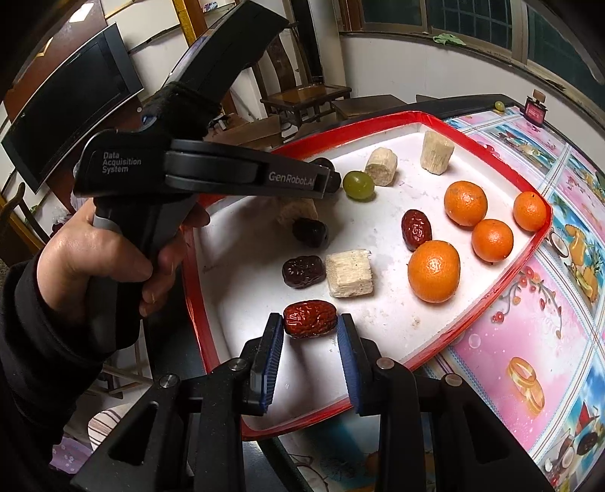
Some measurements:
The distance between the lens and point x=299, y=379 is 121 mm.
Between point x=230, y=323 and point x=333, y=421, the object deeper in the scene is point x=230, y=323.
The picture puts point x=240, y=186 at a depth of 84 mm.
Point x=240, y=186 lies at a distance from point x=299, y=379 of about 105 mm.
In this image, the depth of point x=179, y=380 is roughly 65 mm.
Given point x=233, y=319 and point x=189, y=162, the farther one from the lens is point x=233, y=319.
